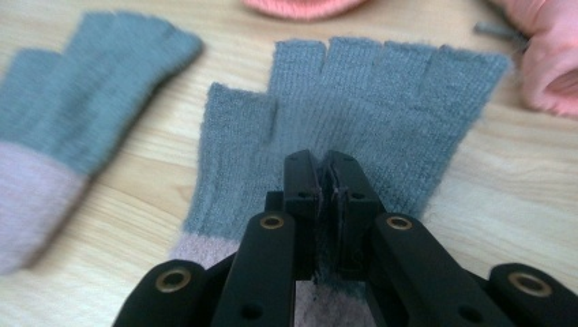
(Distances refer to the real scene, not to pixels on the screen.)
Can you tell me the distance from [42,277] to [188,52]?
136 mm

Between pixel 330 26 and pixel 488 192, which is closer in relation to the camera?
pixel 488 192

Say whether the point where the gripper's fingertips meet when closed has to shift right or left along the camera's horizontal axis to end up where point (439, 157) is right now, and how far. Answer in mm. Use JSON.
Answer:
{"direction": "right", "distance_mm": 47}

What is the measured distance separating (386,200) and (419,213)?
0.047 feet

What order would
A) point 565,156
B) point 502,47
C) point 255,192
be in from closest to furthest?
point 255,192 < point 565,156 < point 502,47

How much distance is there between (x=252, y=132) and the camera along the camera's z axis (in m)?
0.121

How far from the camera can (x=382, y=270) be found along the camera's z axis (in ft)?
0.227

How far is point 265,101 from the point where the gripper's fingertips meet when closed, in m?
0.041

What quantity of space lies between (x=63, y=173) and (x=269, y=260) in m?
0.136

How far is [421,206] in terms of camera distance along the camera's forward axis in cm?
11.2

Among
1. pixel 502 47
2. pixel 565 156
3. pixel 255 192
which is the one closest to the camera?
pixel 255 192

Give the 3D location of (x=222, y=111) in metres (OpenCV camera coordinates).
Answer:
(-0.029, -0.023, 0.131)

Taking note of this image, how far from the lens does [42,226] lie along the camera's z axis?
0.142 m

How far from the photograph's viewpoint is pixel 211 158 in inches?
4.84

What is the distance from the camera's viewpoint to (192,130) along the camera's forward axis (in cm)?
16.0

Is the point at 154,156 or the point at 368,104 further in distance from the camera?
the point at 154,156

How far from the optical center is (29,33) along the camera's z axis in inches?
8.16

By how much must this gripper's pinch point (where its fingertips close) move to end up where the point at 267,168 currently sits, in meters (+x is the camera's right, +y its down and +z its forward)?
(-0.017, -0.005, 0.001)

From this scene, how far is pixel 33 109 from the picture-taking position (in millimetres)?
163

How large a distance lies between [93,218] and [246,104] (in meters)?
0.096

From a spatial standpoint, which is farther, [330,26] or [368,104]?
[330,26]

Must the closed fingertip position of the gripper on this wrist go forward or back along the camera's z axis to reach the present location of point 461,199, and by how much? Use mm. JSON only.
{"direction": "forward", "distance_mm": 18}

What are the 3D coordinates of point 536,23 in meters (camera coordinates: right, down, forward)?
(0.109, -0.061, 0.129)

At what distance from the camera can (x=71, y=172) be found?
0.143m

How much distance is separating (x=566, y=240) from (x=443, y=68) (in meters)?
0.086

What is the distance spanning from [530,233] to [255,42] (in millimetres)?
169

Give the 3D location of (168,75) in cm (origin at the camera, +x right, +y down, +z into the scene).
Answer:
(-7.2, -5.2, 17.7)
